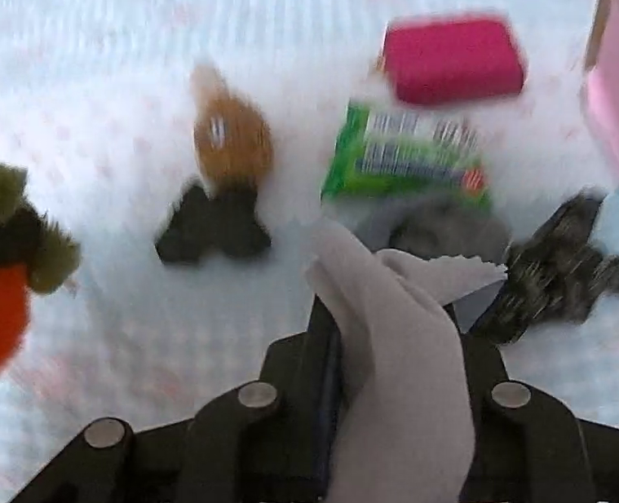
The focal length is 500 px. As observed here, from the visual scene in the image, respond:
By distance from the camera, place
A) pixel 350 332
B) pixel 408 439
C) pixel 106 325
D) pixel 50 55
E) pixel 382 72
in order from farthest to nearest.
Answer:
pixel 50 55, pixel 382 72, pixel 106 325, pixel 350 332, pixel 408 439

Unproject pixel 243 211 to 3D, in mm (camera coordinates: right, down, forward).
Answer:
(-43, -25, 326)

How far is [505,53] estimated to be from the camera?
318 mm

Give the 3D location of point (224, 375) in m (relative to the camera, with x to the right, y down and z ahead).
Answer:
(-0.052, 0.076, 0.297)

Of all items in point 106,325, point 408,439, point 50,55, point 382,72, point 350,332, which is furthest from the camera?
point 50,55

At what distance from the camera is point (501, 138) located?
1.087ft

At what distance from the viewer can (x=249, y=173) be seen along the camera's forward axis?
33.2 cm

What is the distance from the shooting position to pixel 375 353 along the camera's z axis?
0.091 meters

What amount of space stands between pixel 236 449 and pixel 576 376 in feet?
0.816

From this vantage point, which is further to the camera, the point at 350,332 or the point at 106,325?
the point at 106,325

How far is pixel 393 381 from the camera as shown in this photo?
0.085 metres

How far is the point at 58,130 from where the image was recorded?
40.9 cm

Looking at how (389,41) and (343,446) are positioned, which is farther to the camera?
(389,41)

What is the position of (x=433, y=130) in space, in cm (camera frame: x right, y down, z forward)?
(7.6, -7.3, 29.4)

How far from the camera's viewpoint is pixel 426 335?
90 mm

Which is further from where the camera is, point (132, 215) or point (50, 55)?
point (50, 55)

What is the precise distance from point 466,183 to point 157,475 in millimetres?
251

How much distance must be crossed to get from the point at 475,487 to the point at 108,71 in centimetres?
46.7

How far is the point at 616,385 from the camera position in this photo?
9.79 inches

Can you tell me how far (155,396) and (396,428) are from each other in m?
0.254

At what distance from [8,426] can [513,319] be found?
1.123 ft

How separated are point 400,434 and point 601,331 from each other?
244mm

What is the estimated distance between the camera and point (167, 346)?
31.2 centimetres
